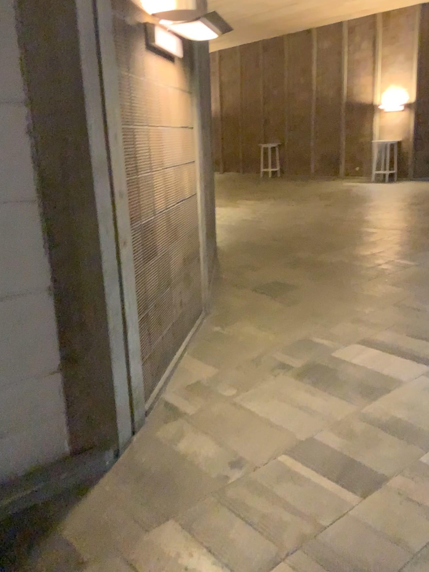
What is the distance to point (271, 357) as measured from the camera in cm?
366

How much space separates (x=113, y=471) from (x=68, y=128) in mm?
1550

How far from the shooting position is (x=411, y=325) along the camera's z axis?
4.15 m

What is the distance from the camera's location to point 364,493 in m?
2.25

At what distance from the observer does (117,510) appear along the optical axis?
220 cm

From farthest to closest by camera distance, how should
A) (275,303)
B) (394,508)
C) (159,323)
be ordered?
1. (275,303)
2. (159,323)
3. (394,508)

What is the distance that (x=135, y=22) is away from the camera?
2690 mm

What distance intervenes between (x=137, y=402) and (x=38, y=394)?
569mm

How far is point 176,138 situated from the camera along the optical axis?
11.8 ft

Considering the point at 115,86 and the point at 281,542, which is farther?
the point at 115,86

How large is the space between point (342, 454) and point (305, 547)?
644 millimetres

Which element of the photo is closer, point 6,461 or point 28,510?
point 28,510

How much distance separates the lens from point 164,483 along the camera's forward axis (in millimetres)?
2365

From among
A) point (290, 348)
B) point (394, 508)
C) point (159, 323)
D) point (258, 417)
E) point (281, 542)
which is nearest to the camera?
point (281, 542)

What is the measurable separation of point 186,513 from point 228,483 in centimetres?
25

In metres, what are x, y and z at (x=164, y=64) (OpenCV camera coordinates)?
(-0.31, -1.38, 3.23)

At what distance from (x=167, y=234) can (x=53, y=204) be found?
1.18m

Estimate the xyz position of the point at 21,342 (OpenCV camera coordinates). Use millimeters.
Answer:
(-855, 252, 2341)

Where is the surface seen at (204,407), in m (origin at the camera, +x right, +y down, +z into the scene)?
(-0.06, 0.69, 3.02)

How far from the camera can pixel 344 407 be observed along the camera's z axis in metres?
2.96

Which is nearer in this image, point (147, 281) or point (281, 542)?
point (281, 542)

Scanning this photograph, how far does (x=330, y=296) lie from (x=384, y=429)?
2.29 meters

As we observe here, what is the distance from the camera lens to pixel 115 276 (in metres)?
2.48
